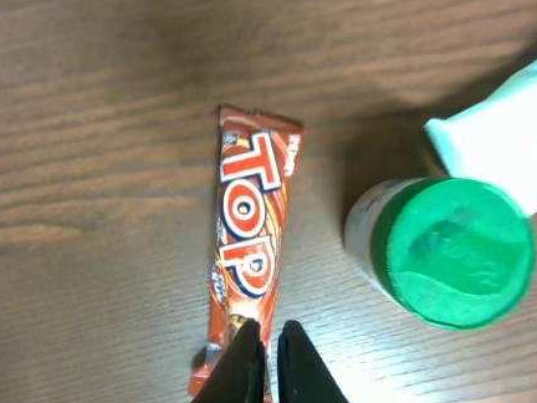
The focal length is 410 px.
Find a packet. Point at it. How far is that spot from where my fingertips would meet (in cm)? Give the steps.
Where the fingertips would meet: at (262, 342), depth ≈ 9.5 cm
Packet: at (261, 136), depth ≈ 23.9 cm
Ahead = object depth - fingertip depth = 23.9 - 9.5 = 14.4 cm
Right of the fingertips ≈ -0.2 cm
Down from the fingertips ≈ -7.1 cm
Straight-line distance = √(ahead² + right² + down²) = √(14.4² + (-0.2)² + (-7.1)²) = 16.1 cm
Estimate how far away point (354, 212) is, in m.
0.235
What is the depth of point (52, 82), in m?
0.239
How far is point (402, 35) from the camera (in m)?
0.249
